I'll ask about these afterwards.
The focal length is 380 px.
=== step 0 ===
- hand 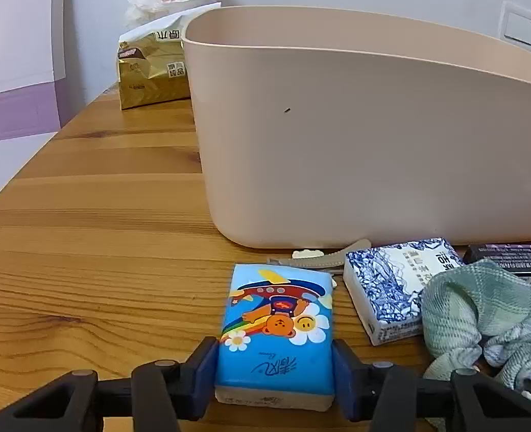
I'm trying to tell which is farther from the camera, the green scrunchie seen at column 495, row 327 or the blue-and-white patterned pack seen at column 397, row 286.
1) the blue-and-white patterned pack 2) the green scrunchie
1) the blue-and-white patterned pack
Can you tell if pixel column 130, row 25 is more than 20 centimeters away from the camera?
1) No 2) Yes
2) Yes
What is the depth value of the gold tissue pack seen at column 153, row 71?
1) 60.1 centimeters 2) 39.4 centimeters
2) 39.4 centimeters
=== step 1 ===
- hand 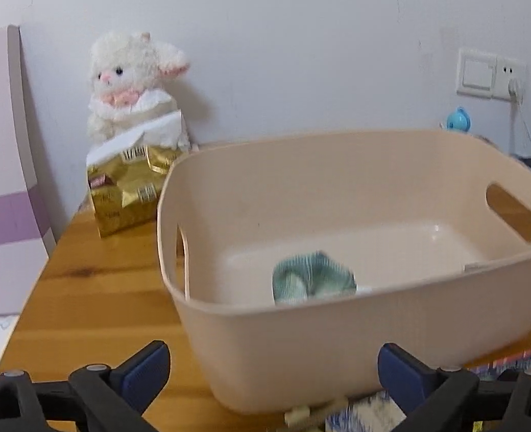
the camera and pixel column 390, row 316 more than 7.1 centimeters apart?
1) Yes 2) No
1) Yes
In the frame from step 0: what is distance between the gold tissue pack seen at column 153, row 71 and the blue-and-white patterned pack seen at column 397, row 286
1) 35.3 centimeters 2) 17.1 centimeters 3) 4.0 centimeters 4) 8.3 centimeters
1) 35.3 centimeters
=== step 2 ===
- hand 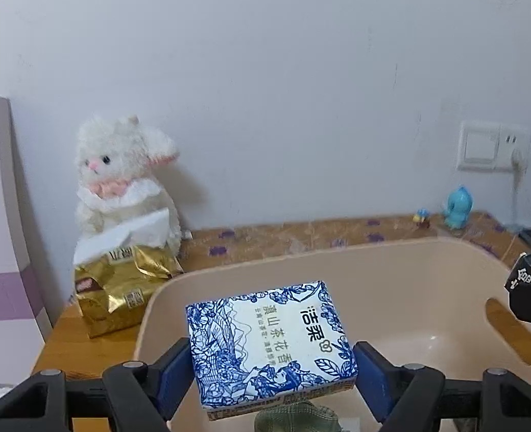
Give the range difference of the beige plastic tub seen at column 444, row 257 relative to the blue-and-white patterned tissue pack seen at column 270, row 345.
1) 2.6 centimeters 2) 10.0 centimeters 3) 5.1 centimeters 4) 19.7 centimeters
4) 19.7 centimeters
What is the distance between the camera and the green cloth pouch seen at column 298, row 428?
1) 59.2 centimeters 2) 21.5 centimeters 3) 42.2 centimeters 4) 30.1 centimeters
2) 21.5 centimeters
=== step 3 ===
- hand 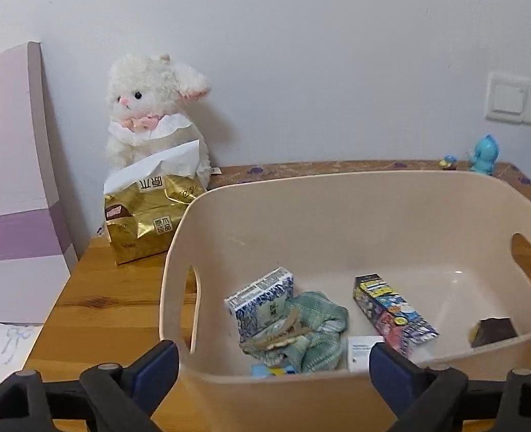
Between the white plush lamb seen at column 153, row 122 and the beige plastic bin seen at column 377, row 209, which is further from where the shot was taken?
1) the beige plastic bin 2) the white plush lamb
2) the white plush lamb
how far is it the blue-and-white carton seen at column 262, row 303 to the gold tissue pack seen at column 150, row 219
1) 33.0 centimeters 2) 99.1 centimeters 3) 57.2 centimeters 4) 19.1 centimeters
4) 19.1 centimeters
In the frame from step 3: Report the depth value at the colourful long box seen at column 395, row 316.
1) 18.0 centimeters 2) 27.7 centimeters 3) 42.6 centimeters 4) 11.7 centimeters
2) 27.7 centimeters
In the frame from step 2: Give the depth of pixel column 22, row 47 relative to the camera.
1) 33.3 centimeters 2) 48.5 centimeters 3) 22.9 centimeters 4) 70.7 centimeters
2) 48.5 centimeters
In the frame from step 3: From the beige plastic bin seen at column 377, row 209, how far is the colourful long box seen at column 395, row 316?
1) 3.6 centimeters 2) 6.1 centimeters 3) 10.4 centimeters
3) 10.4 centimeters
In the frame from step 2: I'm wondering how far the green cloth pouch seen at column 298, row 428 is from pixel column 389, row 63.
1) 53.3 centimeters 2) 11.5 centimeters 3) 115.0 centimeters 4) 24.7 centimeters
1) 53.3 centimeters
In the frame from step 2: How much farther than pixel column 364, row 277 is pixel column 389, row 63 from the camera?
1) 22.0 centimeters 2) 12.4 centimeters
1) 22.0 centimeters
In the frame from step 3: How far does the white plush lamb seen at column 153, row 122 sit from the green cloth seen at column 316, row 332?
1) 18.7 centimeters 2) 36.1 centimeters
2) 36.1 centimeters
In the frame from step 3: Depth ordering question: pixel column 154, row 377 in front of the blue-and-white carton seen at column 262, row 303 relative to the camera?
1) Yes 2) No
1) Yes
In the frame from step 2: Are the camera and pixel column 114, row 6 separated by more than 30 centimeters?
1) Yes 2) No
1) Yes
